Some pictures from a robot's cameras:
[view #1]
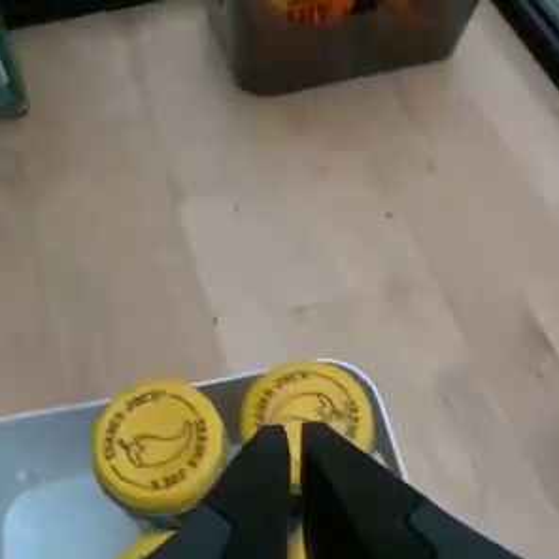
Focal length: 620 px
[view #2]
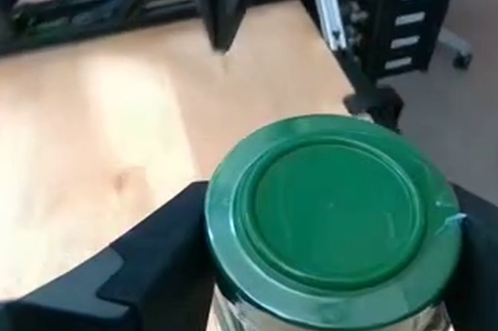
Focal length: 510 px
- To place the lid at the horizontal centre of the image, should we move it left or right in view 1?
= right
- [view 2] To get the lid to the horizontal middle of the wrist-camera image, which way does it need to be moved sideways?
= left
